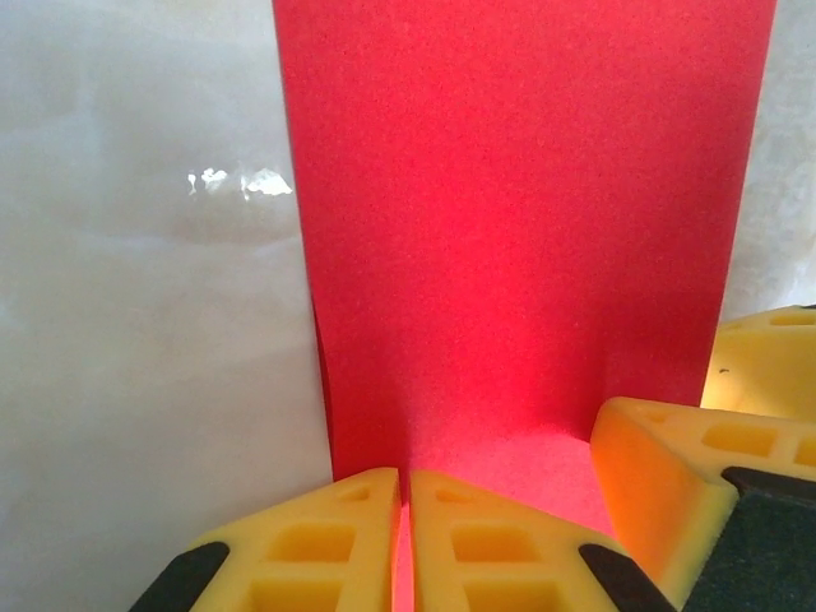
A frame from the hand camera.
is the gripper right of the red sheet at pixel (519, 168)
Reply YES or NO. NO
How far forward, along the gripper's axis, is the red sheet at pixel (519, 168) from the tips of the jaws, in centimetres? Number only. 1.8
